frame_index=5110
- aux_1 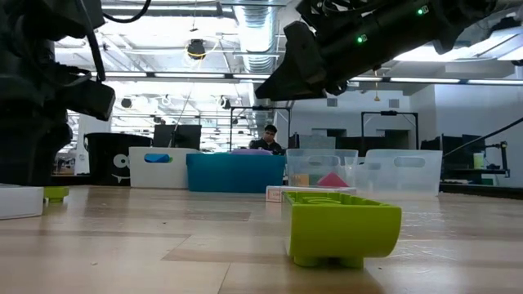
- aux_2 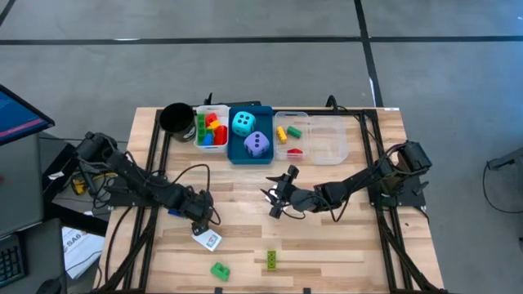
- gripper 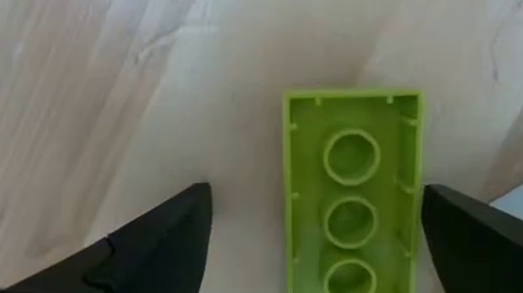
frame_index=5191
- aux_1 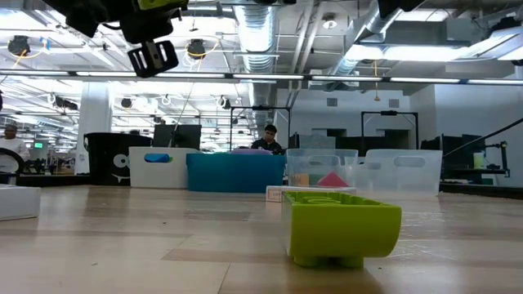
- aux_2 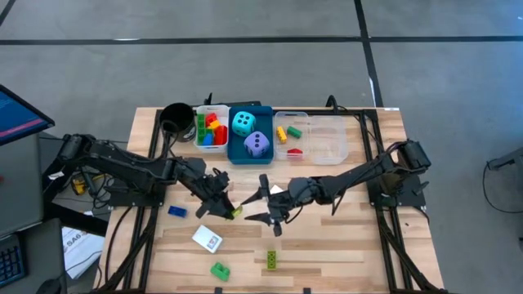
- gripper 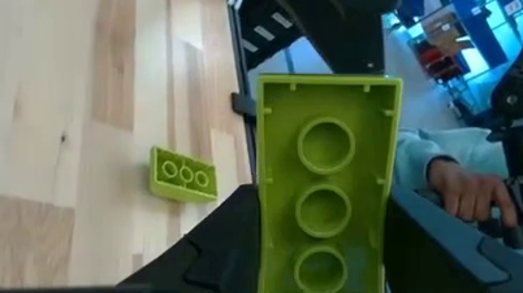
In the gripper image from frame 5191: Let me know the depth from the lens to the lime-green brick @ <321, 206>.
The lime-green brick @ <321, 206> has a depth from the camera of 10.2 centimetres.

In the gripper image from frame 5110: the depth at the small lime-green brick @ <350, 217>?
Relative to the camera, the small lime-green brick @ <350, 217> sits at a depth of 9.7 centimetres.

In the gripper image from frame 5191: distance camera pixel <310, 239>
The picture puts pixel <310, 239> at a depth of 10.4 centimetres.

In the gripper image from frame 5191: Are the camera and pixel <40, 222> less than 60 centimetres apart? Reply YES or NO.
YES.

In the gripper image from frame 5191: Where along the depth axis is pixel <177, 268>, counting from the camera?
From the look of it, pixel <177, 268> is 6.5 centimetres from the camera.

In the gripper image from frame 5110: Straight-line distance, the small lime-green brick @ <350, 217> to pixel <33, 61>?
The distance from the small lime-green brick @ <350, 217> to pixel <33, 61> is 7.9 centimetres.

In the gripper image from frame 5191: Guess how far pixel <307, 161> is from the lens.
The picture puts pixel <307, 161> at a depth of 9.4 centimetres.

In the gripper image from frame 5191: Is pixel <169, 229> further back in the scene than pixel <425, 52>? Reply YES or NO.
NO.

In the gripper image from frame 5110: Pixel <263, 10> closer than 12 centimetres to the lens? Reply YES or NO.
YES.

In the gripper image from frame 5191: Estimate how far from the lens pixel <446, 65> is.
The camera is separated from pixel <446, 65> by 474.5 centimetres.

